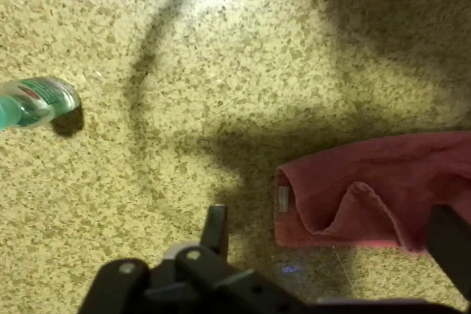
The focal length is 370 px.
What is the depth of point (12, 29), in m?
0.322
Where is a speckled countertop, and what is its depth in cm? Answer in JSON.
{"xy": [61, 202], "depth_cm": 37.2}
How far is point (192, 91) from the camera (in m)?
0.345
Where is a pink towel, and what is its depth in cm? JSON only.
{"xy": [409, 185], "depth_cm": 37.9}
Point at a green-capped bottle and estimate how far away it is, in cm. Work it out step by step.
Position in the image: (22, 104)
Opposite edges: (15, 80), (24, 127)
Apparent size = sqrt((24 - 15)**2 + (127 - 80)**2) = 48 px
Real size ~ 3.6 cm
Distance from the camera = focal length * real size / apparent size = 370 * 3.6 / 48 = 27.8 cm
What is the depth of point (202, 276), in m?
0.104
